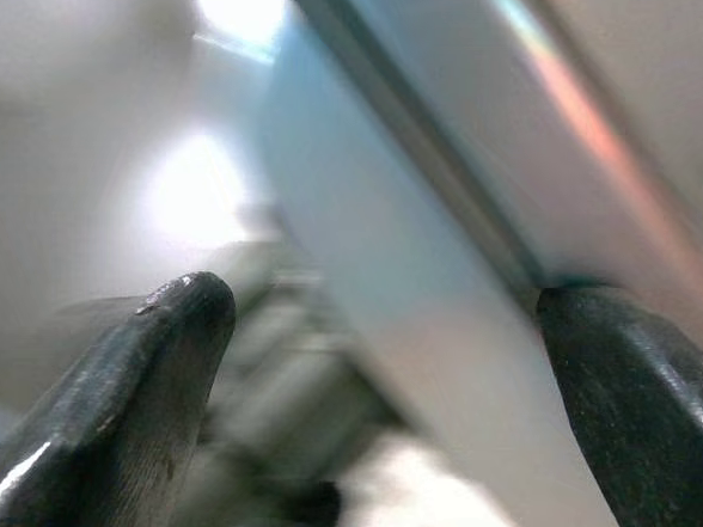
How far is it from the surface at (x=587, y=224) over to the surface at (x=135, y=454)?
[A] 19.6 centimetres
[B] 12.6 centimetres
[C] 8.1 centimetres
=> [C] 8.1 centimetres
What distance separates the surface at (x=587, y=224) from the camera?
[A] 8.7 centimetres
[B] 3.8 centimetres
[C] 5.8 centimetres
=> [A] 8.7 centimetres
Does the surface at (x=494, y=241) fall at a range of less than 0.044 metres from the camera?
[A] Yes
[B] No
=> [B] No
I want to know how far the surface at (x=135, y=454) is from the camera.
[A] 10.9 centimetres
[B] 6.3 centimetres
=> [B] 6.3 centimetres
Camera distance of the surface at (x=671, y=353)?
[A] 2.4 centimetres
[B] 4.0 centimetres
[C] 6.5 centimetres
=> [C] 6.5 centimetres
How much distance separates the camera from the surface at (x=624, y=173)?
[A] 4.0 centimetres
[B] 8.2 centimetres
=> [B] 8.2 centimetres
